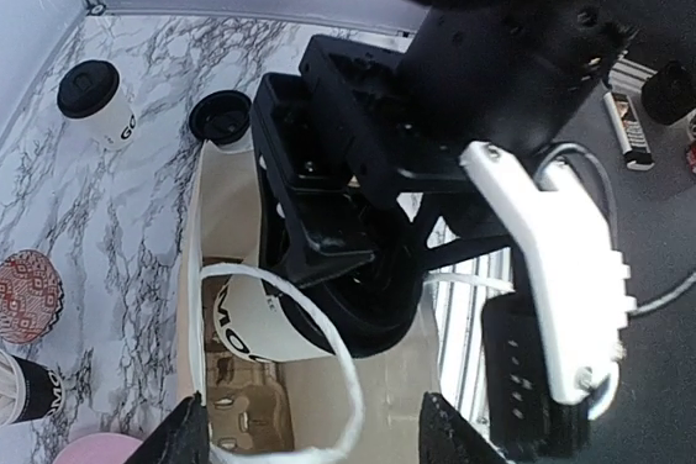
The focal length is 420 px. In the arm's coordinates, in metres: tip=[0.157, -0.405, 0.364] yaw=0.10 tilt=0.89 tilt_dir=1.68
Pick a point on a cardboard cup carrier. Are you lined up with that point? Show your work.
Cardboard cup carrier: pixel (280, 402)
Going straight down, the gripper lands at: (319, 399)
Gap right in the image ≈ -0.039 m
Gap up in the image ≈ -0.004 m
Image right, in the arm's axes = (cos(yaw), sin(yaw)) = (cos(0.10), sin(0.10)) = (0.995, 0.100)
Image up, in the arm's axes = (-sin(yaw), cos(yaw)) = (-0.100, 0.995)
Move = gap right × image right + gap up × image up = -0.039 × (0.995, 0.100) + (-0.004) × (-0.100, 0.995) = (-0.038, -0.008) m
New position = tip + move = (0.157, -0.405) + (-0.038, -0.008) = (0.119, -0.413) m
Distance to move = √((-0.038)² + (-0.008)²) = 0.039 m
Lined up (within 0.02 m)? 0.039 ≥ 0.02, so no
